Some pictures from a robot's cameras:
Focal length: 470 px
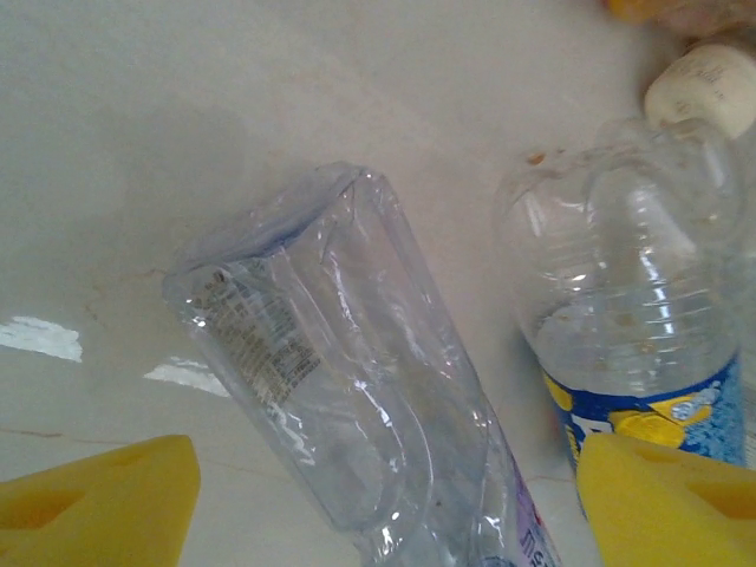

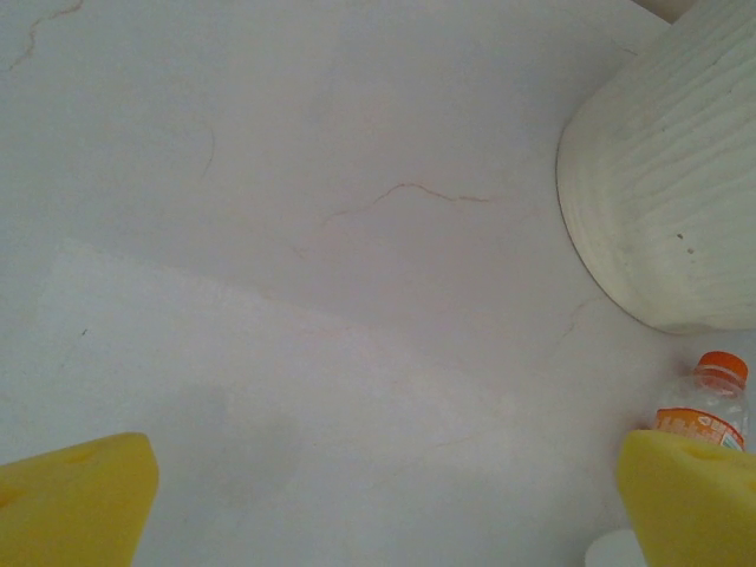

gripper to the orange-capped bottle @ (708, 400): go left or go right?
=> Right.
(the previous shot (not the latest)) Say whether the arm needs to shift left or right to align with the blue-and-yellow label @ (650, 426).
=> Right.
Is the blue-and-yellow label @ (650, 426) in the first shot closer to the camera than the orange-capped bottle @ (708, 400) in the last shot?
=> Yes.
